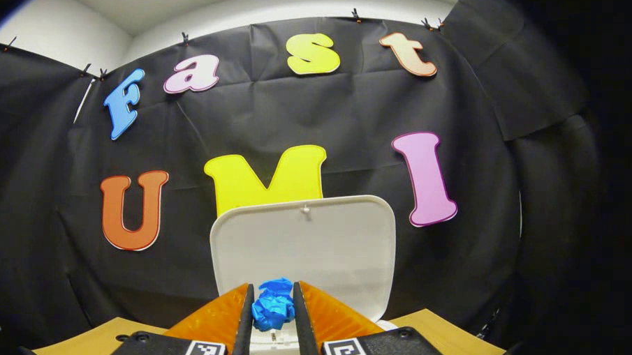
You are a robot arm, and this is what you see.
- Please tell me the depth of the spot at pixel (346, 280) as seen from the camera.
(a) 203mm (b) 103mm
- (a)
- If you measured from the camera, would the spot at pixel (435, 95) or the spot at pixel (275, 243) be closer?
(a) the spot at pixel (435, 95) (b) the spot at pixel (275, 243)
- (b)
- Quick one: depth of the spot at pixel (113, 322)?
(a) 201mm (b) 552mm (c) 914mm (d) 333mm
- (d)
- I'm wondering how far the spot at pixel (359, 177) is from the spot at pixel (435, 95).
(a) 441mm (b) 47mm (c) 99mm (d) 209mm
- (a)
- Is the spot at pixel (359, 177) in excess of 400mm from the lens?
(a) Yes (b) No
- (a)
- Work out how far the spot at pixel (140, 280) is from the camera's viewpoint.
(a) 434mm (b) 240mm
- (a)
